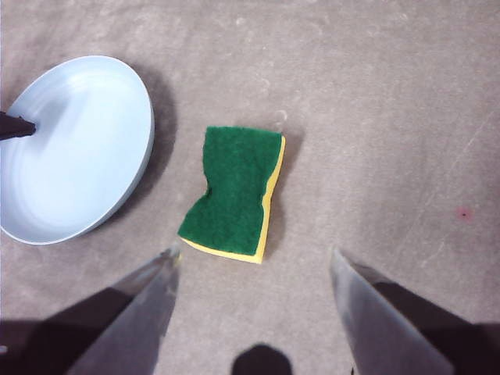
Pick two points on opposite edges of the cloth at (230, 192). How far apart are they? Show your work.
Real size ≈ 10.5 cm
Edges: (218, 254), (244, 127)
Size in the image = √((244 - 218)² + (254 - 127)²) = 130 px
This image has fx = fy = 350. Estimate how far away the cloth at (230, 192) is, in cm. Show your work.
Distance from the camera = focal length × real size / size in the image = 350 × 10.5 / 130 = 28.3 cm
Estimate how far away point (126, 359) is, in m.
0.088
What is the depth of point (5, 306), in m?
0.349
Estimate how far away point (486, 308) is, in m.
0.232
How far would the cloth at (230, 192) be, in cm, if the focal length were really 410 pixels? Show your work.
Distance from the camera = focal length × real size / size in the image = 410 × 10.5 / 130 = 33.1 cm
